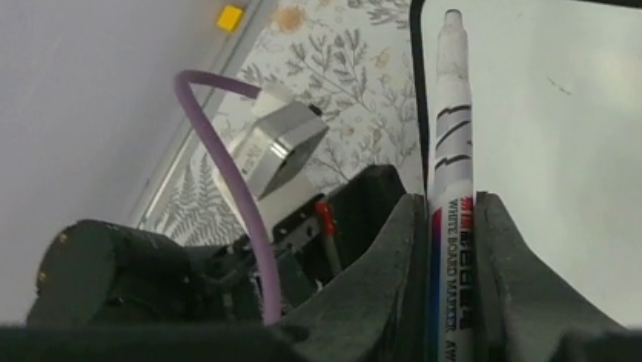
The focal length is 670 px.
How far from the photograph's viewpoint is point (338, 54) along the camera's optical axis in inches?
23.53

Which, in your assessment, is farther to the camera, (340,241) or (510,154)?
(340,241)

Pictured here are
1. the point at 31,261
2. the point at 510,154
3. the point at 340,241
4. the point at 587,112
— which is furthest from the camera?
the point at 31,261

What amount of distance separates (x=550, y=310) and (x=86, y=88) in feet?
2.129

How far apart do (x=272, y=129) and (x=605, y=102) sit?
0.538 feet

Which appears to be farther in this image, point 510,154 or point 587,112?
point 510,154

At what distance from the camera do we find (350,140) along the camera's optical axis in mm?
566

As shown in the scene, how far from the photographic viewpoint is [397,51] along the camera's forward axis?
563mm

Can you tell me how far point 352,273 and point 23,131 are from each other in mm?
613

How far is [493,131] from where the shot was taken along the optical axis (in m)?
0.287

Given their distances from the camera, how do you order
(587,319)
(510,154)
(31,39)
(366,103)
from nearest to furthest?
(587,319), (510,154), (366,103), (31,39)

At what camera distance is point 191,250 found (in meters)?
0.401

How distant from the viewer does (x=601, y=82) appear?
0.240 m

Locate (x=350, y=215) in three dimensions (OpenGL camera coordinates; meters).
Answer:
(0.019, -0.020, -0.392)

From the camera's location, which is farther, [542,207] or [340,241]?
[340,241]

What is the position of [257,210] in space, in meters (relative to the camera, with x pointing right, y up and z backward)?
(-0.028, -0.013, -0.327)

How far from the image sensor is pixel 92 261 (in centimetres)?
35.8

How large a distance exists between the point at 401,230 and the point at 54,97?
0.600 meters

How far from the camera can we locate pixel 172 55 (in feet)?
2.361

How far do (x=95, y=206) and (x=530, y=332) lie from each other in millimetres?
707

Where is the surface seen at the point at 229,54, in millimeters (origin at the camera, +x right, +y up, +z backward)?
(-90, 131, -705)

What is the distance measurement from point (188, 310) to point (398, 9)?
32.0 centimetres

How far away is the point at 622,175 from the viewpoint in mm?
254
